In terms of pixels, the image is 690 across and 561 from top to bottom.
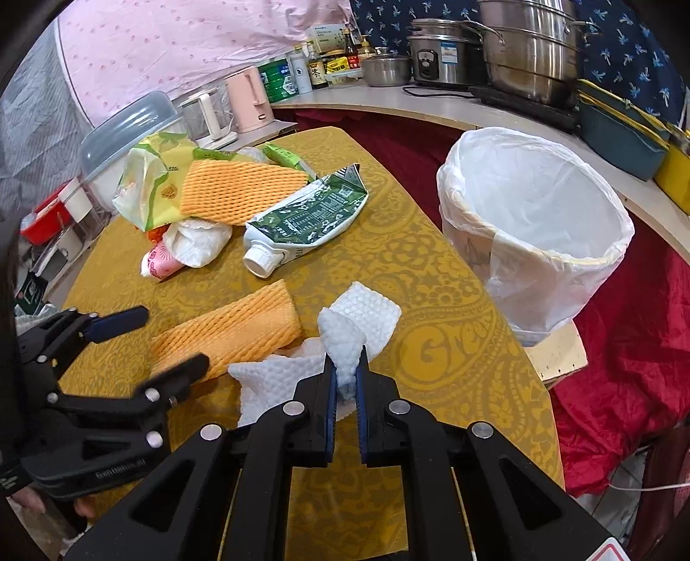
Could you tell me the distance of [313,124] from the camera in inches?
30.38

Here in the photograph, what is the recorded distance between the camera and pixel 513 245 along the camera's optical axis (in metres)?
0.194

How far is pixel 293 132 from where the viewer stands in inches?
28.79

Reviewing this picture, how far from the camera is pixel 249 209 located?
0.253 metres

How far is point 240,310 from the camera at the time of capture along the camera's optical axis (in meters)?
0.186

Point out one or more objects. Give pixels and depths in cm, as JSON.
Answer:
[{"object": "pink wrapper", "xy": [157, 263], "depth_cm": 23.8}, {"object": "white bag", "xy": [535, 216], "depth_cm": 35.2}, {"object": "counter", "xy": [431, 108], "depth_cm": 44.5}, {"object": "yellow-green plastic bag", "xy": [151, 186], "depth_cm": 18.4}, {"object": "crumpled tissue", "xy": [199, 237], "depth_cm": 23.0}, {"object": "white paper towel", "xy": [345, 341], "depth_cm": 11.6}]

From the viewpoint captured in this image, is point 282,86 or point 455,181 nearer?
point 455,181

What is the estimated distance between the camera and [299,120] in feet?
2.609

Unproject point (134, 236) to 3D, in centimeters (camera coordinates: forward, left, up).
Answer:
(37.9, 40.0, 10.1)

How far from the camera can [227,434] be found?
0.064 m

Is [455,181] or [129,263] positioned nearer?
[455,181]

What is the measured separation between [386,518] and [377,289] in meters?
0.158

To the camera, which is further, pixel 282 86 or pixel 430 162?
pixel 282 86

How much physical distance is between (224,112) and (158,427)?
1.013 meters

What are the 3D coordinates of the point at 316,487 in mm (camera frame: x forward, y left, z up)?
(120, 17, -111)

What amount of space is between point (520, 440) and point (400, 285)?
14.1 centimetres

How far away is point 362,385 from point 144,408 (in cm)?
9.9

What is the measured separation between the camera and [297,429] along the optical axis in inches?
2.80
